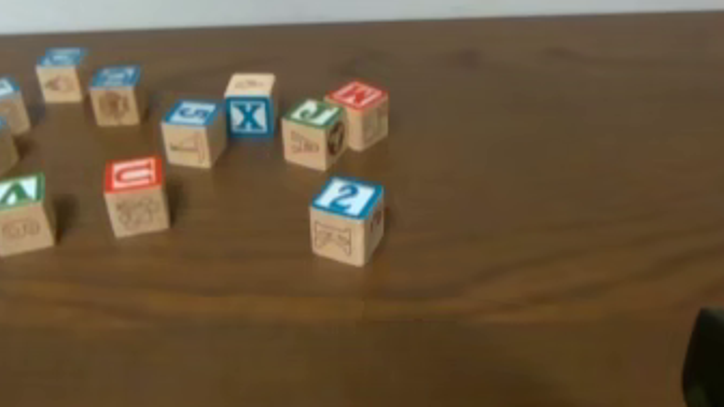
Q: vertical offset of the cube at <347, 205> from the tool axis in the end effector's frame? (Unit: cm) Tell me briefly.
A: You'd move 10.6 centimetres down.
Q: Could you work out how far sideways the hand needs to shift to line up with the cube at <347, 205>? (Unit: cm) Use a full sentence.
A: Laterally, the cube at <347, 205> lies away from the gripper tips by 1.5 centimetres to the right.
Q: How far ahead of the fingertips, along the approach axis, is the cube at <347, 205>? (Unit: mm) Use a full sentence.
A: The axial distance from the jaws to the cube at <347, 205> is 228 millimetres.
